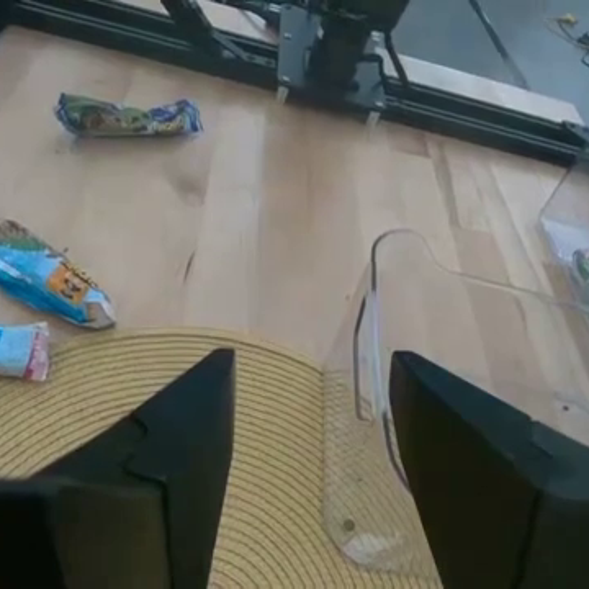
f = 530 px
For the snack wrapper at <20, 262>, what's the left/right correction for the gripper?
The left/right displacement of the snack wrapper at <20, 262> relative to the tool tip is 0.165 meters left.

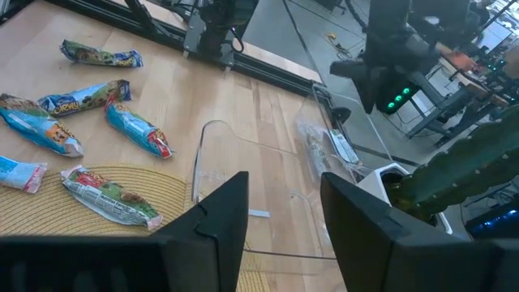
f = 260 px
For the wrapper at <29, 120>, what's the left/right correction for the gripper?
The left/right displacement of the wrapper at <29, 120> relative to the tool tip is 0.302 meters left.

